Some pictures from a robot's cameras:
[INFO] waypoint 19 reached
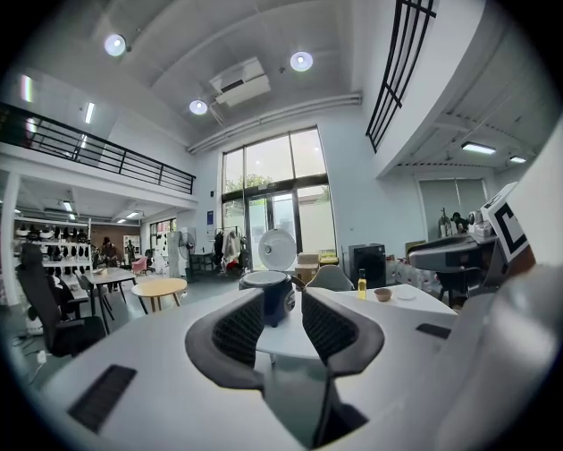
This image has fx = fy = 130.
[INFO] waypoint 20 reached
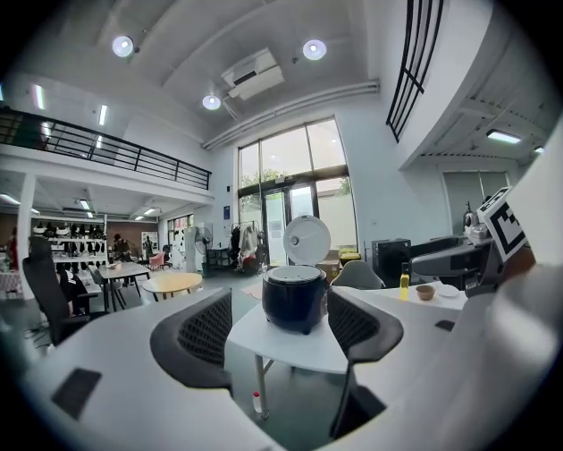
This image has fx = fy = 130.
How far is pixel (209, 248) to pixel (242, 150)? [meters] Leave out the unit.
4.48
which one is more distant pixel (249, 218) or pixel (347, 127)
pixel (249, 218)
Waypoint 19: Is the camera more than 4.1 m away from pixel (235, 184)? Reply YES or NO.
YES
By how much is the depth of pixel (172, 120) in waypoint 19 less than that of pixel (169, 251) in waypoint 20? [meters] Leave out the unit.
2.90
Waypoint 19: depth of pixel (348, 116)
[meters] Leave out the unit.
3.70
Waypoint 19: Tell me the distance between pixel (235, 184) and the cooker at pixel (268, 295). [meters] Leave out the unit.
5.29
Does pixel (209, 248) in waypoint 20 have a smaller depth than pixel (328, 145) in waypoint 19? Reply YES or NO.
NO
